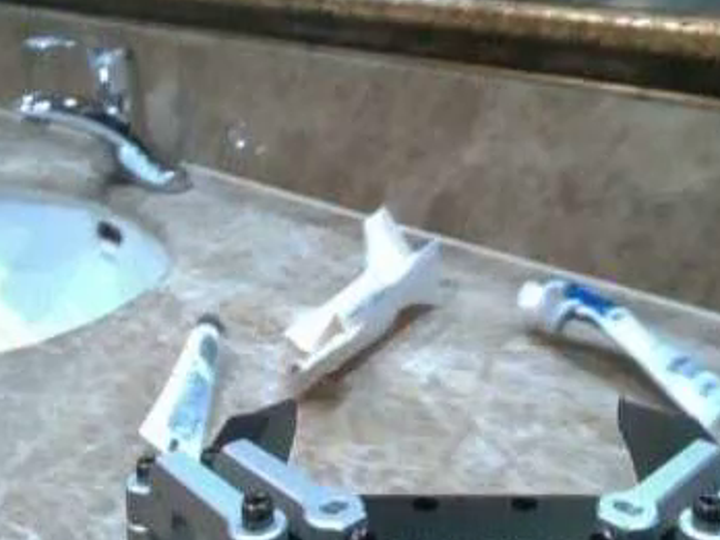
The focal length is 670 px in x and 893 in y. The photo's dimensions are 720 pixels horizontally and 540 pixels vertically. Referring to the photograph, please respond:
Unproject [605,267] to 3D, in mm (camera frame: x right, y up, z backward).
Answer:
(211, 1, -565)

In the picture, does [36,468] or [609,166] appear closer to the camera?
[36,468]

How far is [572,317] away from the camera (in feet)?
1.519

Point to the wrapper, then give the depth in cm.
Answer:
(361, 298), 45.7 cm

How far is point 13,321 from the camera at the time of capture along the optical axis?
22.20 inches

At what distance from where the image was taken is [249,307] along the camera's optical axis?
0.535 m

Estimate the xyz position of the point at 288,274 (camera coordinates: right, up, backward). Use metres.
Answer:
(-0.060, -0.002, -0.587)

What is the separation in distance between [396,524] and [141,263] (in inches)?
21.28

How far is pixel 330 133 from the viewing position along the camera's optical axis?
716 millimetres

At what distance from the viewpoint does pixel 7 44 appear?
3.470 feet

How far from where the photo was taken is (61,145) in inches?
37.04

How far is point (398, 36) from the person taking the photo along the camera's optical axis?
645 millimetres

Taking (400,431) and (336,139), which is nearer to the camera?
(400,431)

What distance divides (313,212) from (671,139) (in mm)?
363

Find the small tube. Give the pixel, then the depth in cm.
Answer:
[187,385], 39.9 cm

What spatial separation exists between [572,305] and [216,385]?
240 millimetres

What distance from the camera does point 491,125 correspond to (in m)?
0.605

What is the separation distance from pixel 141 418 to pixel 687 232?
0.414 m

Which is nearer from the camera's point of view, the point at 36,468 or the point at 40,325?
the point at 36,468
